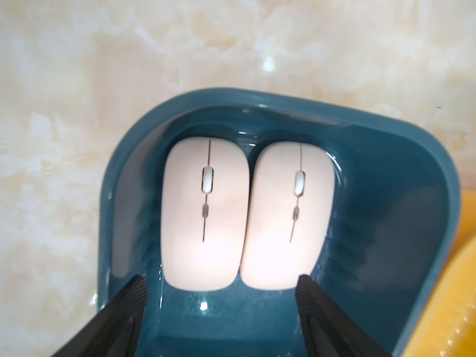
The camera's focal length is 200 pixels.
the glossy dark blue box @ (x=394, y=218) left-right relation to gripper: right
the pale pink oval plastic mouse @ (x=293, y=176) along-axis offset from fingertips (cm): 5.1
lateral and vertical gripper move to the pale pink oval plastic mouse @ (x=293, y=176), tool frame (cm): 4.5 right, then 3.0 up
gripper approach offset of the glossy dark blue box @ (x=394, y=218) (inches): 1.2
